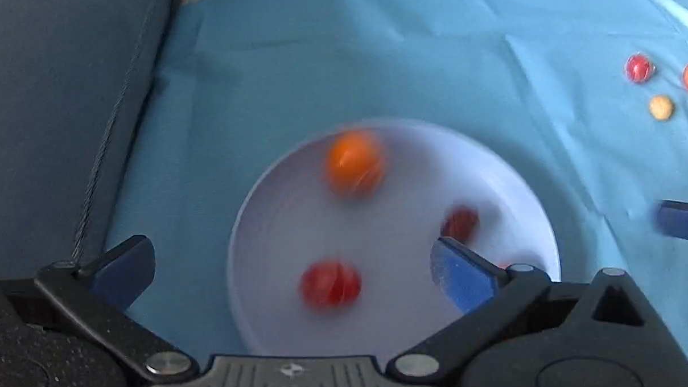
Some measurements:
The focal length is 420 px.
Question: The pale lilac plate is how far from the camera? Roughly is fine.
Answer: 25 cm from the camera.

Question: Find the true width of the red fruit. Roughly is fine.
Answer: Maybe 3 cm.

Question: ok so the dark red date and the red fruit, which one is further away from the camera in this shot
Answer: It would be the dark red date.

